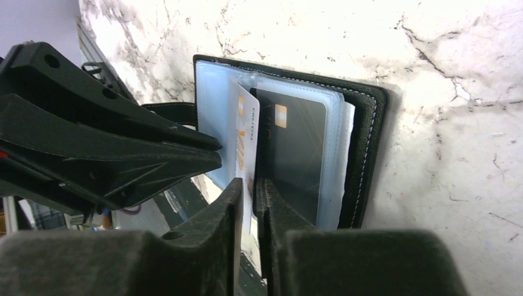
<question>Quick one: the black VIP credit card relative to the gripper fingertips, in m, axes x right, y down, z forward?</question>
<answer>[0.021, -0.029, -0.016]</answer>
